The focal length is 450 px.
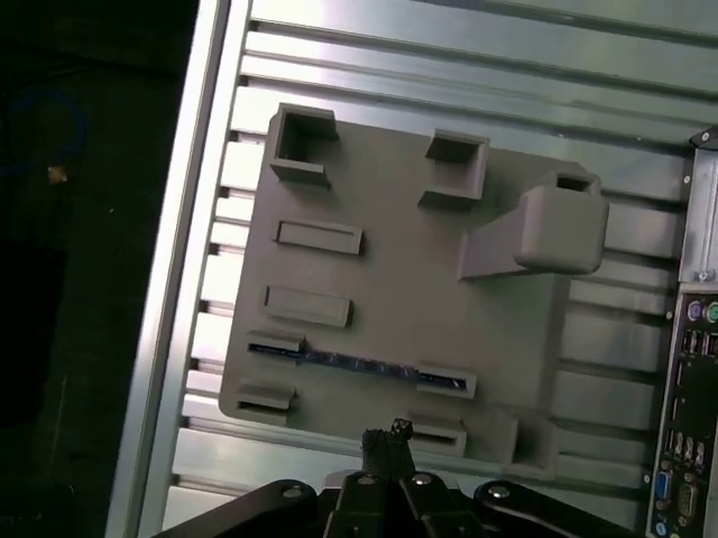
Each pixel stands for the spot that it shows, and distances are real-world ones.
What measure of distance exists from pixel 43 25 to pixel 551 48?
1.376 metres

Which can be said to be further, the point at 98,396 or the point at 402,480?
the point at 98,396

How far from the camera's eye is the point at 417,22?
307 mm

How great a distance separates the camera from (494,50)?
1.003 ft

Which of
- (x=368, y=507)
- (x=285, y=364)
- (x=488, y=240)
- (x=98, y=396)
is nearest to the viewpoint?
(x=368, y=507)

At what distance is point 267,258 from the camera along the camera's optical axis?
0.971 feet

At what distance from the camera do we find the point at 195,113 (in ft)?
1.003

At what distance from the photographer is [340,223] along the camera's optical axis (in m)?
0.296

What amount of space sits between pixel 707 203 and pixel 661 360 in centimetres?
10.9

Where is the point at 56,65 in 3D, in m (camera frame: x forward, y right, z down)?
(1.150, -0.787, -0.549)

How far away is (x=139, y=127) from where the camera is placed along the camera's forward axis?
1.137 meters

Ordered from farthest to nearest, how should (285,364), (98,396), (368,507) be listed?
(98,396) > (285,364) > (368,507)

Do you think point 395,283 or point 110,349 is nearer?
point 395,283

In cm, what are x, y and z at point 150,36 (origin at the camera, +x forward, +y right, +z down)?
(114.7, -53.9, -62.4)

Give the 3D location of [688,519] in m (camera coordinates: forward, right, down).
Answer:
(0.252, 0.189, 0.140)

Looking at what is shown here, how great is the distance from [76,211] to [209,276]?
105.2cm

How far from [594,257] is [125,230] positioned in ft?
3.896

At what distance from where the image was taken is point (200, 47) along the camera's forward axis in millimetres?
307

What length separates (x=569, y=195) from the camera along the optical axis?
15.8cm

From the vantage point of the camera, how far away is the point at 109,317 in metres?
1.116

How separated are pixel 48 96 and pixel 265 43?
1163 mm

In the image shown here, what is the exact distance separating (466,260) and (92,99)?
1233mm

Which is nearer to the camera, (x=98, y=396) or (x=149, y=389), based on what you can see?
(x=149, y=389)
